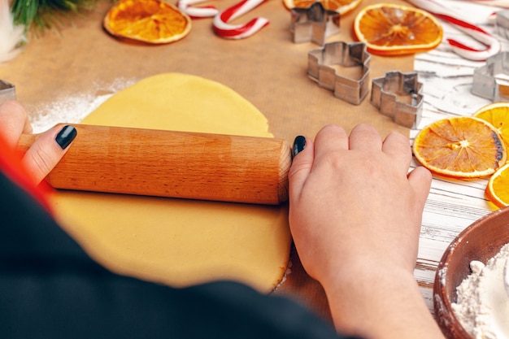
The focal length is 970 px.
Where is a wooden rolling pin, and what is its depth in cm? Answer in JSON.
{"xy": [172, 163], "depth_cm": 69.7}
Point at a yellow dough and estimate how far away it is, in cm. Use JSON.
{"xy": [180, 221], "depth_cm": 69.7}
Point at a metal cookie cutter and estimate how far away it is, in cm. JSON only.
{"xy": [332, 72], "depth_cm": 83.7}
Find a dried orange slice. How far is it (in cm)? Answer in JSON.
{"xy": [460, 148], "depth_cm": 75.7}
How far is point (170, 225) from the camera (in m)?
0.695
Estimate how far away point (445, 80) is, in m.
0.863
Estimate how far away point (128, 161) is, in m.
0.701
